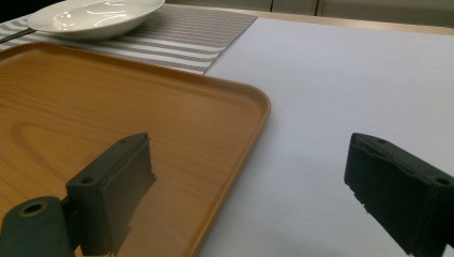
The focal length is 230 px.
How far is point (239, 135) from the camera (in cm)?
19.4
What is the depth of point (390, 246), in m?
0.131
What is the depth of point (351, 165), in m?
0.090
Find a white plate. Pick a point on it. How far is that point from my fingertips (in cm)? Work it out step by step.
Where the fingertips would meet: pixel (245, 141), depth: about 11.2 cm
White plate: pixel (86, 19), depth: about 42.1 cm
Ahead = object depth - fingertip depth = 42.1 - 11.2 = 30.9 cm
Right of the fingertips: about -26.5 cm
Down from the fingertips: about -20.4 cm
Straight-line distance = sqrt(ahead^2 + right^2 + down^2) = sqrt(30.9^2 + (-26.5)^2 + (-20.4)^2) = 45.5 cm
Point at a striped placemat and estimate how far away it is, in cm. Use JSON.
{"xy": [183, 36], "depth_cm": 35.1}
